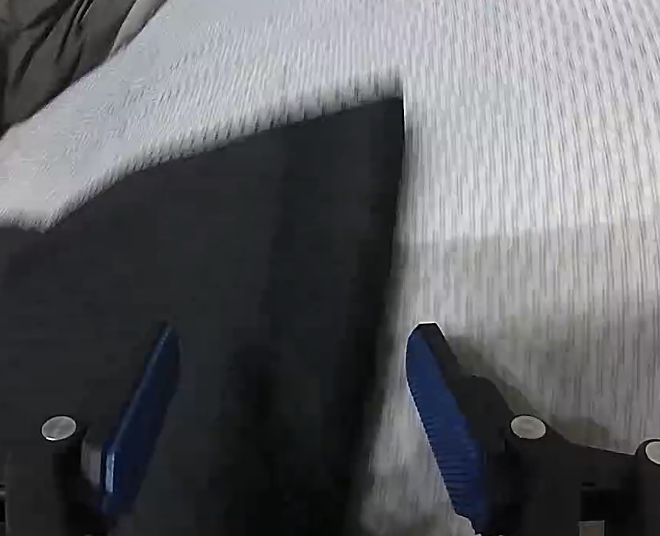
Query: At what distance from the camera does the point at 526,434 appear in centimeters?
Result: Around 8.0 centimeters.
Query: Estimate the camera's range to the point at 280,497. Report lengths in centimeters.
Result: Around 12.9 centimeters.
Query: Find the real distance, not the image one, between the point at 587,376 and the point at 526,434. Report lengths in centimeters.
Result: Around 5.9 centimeters.
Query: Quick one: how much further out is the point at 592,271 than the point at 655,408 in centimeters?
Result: Around 2.3 centimeters.
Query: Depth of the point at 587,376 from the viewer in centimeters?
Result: Around 12.4 centimeters.
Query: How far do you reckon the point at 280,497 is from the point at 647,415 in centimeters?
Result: Around 10.7 centimeters.
